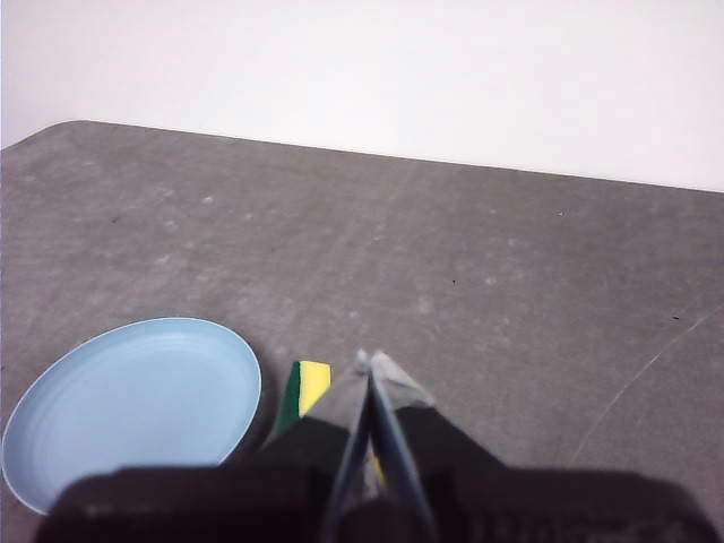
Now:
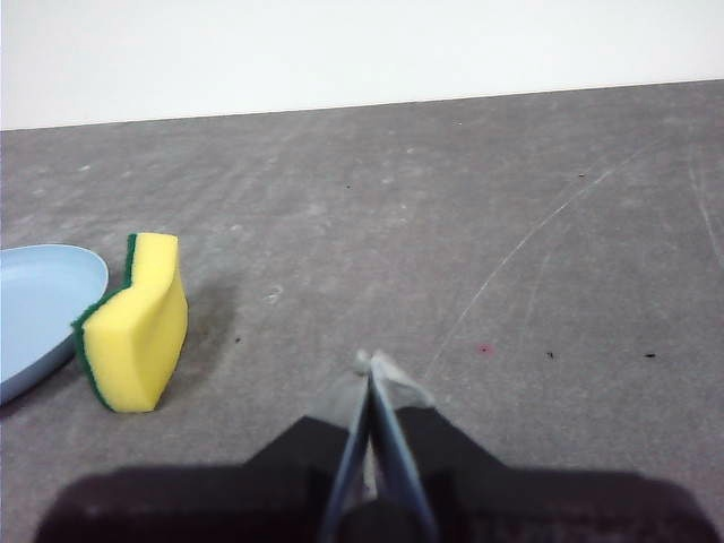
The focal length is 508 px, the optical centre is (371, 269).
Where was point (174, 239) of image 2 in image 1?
[328, 370]
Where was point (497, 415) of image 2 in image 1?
out of view
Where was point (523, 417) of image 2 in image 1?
out of view
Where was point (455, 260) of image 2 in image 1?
[555, 405]
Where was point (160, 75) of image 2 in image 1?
[276, 103]
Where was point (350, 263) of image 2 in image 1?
[459, 385]
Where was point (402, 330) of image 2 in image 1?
hidden
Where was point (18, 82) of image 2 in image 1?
[141, 84]
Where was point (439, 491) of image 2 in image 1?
on the gripper
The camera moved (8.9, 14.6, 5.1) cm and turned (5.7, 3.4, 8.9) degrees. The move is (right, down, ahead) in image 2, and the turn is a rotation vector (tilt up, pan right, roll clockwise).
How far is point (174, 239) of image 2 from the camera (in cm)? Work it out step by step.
Same point in image 1: (328, 370)
Lens distortion: small
With the camera's turn undone = (328, 370) rotated by (-5.7, -3.4, -8.9) degrees = (317, 432)
Disparity in y = 432 - 239 = 193 px
Pixels from centre = 432 - 269 = 163 px
Depth = (focal length * move down - pixels from centre * move ahead) / disparity = (508 * 14.6 - 163 * 5.1) / 193 = (7416.8 - 831.3) / 193 = 6585.5 / 193 = 34.1 cm
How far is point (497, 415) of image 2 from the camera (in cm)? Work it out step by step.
Same point in image 1: out of view, so can't triangulate
Depth: about 26.7 cm
